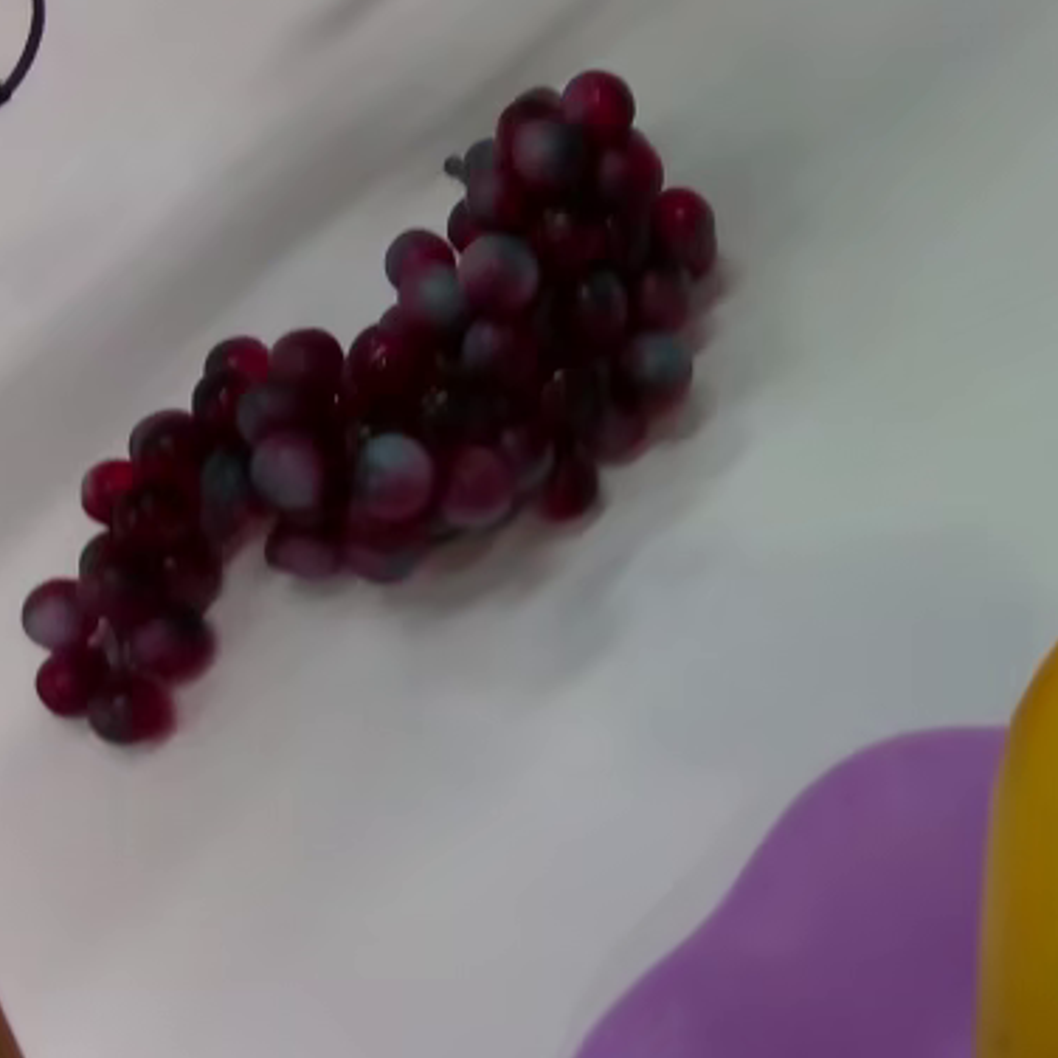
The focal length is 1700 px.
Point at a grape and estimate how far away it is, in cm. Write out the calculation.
Pixel: (395, 409)
Endpoints: (55, 713), (690, 192)
Apparent size = sqrt((690 - 55)^2 + (713 - 192)^2) = 821 px
Actual size: about 20.9 cm
Distance from the camera = focal length * actual size / apparent size = 1700 * 20.9 / 821 = 43.3 cm
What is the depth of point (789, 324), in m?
0.46
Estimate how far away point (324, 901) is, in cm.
39.8
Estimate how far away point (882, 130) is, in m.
0.49
